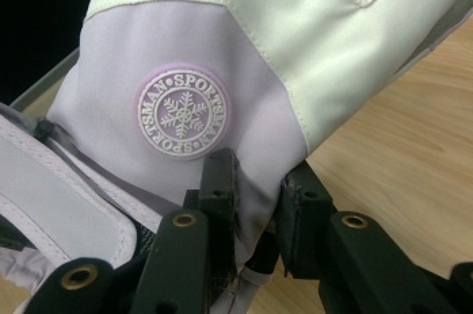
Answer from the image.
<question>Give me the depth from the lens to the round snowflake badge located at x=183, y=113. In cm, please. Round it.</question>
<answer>about 8 centimetres</answer>
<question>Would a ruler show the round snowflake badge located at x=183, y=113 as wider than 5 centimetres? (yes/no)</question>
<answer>no</answer>
